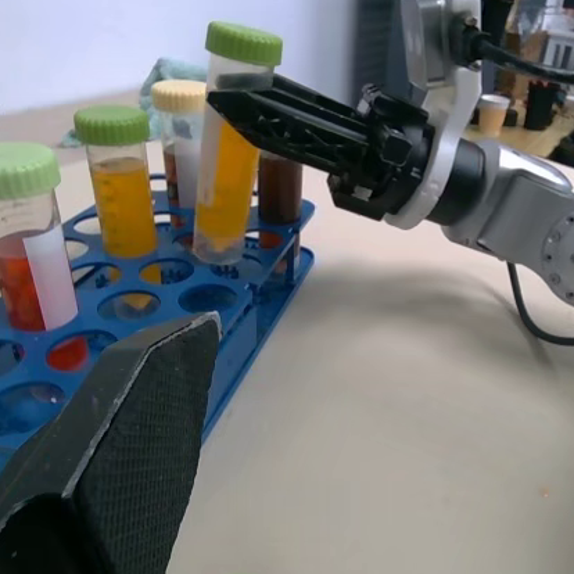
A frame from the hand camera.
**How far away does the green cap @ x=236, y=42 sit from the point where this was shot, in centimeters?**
I'd say 24.0 cm.

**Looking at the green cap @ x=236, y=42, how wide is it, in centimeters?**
The green cap @ x=236, y=42: about 1.6 cm.

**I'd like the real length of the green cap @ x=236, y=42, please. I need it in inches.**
Around 1.3 in, longest side.

